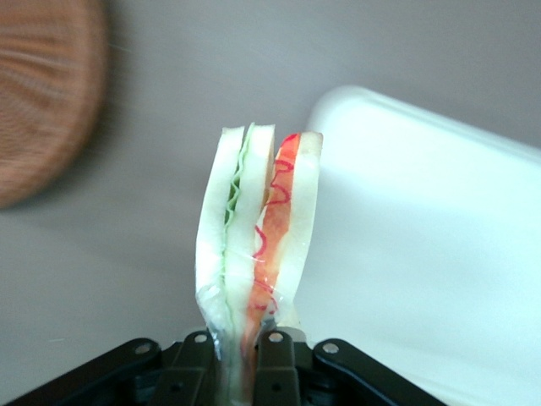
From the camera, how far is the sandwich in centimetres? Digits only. 13.1
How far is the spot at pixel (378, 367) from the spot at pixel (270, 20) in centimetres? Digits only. 26.6
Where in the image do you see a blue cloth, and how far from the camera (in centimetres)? no blue cloth in this image
